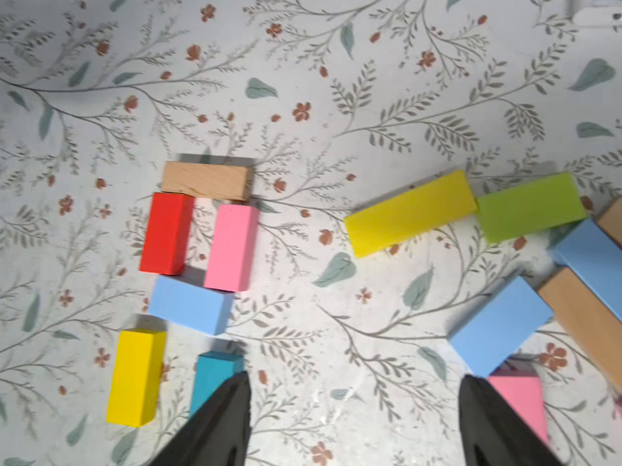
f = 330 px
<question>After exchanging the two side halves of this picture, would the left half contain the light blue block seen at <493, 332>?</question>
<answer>yes</answer>
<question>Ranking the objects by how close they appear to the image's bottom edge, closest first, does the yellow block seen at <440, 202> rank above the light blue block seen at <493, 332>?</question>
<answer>no</answer>
